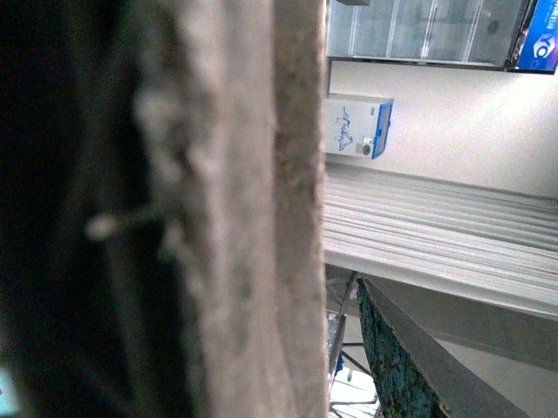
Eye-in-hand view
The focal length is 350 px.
Q: How far away does the surface at x=445, y=405 sit from the point where this was shot? Measure in centimetres. Answer in a sentence.
A: By my estimate, the surface at x=445, y=405 is 6.0 cm from the camera.
Q: Estimate how far from the lens the surface at x=475, y=402 is. Measure in centimetres. Tell me briefly.
A: The surface at x=475, y=402 sits 6.0 cm from the camera.
Q: The surface at x=378, y=295 vs the surface at x=460, y=377: is the first one farther from the camera? Yes or no?
A: yes
Q: Can you measure the surface at x=460, y=377 to the surface at x=475, y=402? Measure in centimetres. Answer in a sentence.
A: The estimated distance from the surface at x=475, y=402 to the surface at x=460, y=377 is 0.6 cm.
Q: I need to know: is the surface at x=387, y=335 over 10 cm from the camera? Yes or no?
A: no
Q: Find the real distance, not the image one, between the surface at x=445, y=405 and the surface at x=375, y=319. Measure in centimetres. Answer in a sentence.
A: distance from the surface at x=445, y=405 to the surface at x=375, y=319 is roughly 2.9 cm
Q: Depth estimate for the surface at x=375, y=319, please. Measure in centimetres. Answer in a sentence.
A: The photo places the surface at x=375, y=319 at a depth of 8.7 cm.
Q: Find the real distance, not the image one, between the surface at x=387, y=335 and the surface at x=378, y=295. Measure in centimetres. Answer in a sentence.
A: A string stretched from the surface at x=387, y=335 to the surface at x=378, y=295 would measure 1.4 cm.
